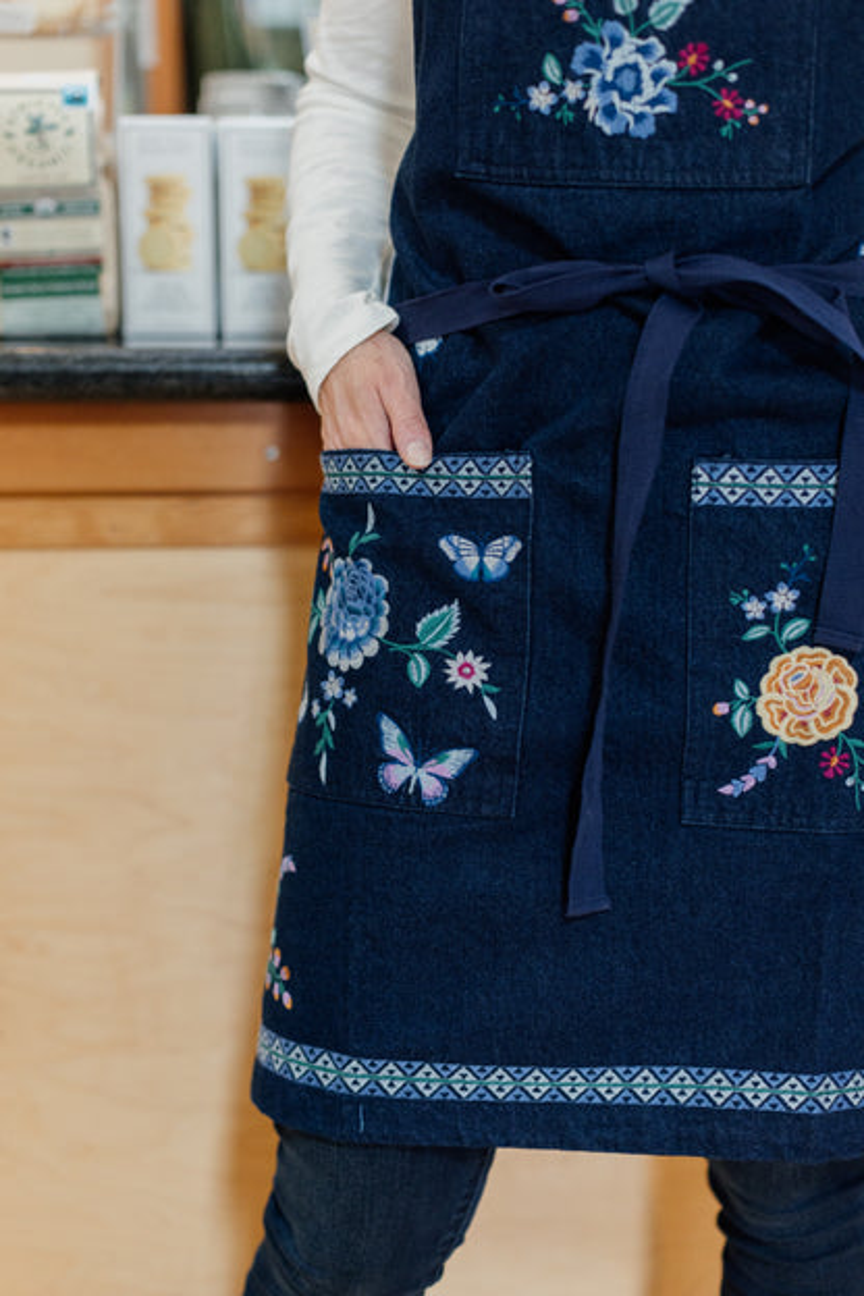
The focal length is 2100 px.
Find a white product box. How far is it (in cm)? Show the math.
Location: (167, 231)
Edges: (165, 117), (171, 345)
Apparent size = sqrt((171 - 165)**2 + (345 - 117)**2) = 228 px
Real size ~ 18.2 cm
Depth = focal length * real size / apparent size = 2100 * 18.2 / 228 = 167.6 cm
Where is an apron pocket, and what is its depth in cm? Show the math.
Location: (418, 634)
Edges: (406, 808), (439, 455)
Apparent size = sqrt((439 - 406)**2 + (808 - 455)**2) = 355 px
Real size ~ 22.4 cm
Depth = focal length * real size / apparent size = 2100 * 22.4 / 355 = 132.5 cm
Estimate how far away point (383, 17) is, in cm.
142.5
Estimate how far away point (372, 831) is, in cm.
133.3
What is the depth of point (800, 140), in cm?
130.0
